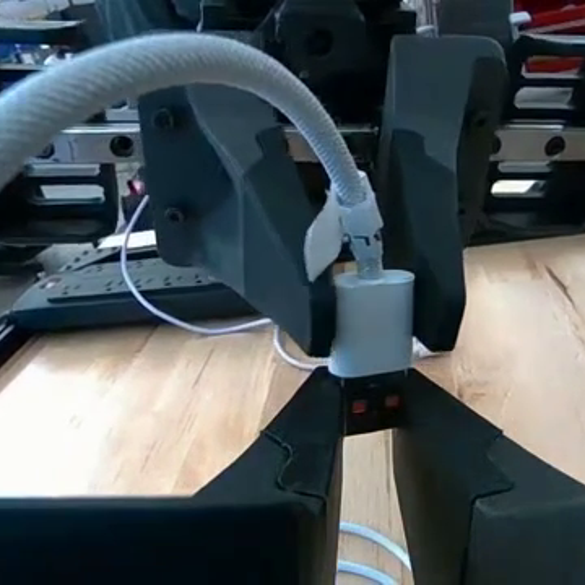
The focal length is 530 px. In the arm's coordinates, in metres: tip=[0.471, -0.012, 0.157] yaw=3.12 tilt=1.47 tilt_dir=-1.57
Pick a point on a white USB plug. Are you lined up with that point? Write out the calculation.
White USB plug: pixel (372, 322)
Spot straight below the gripper: (364, 388)
Error right in the picture ≈ 0.004 m
Error up in the picture ≈ -0.017 m, ignoring height (the point only appears above the landing spot because of the viewpoint)
Picture right, in the arm's axes = (cos(yaw), sin(yaw)) = (cos(3.12), sin(3.12)) = (-1.000, 0.022)
Picture up, in the arm's axes = (-sin(yaw), cos(yaw)) = (-0.022, -1.000)
Move = error right * picture right + error up * picture up = 0.004 * (-1.000, 0.022) + (-0.017) * (-0.022, -1.000) = (-0.004, 0.017) m
Target = tip + move = (0.471, -0.012) + (-0.004, 0.017) = (0.467, 0.005) m
Distance to move = sqrt((-0.004)^2 + 0.017^2) = 0.017 m
Lined up (within 0.02 m)? 0.017 < 0.02, so yes
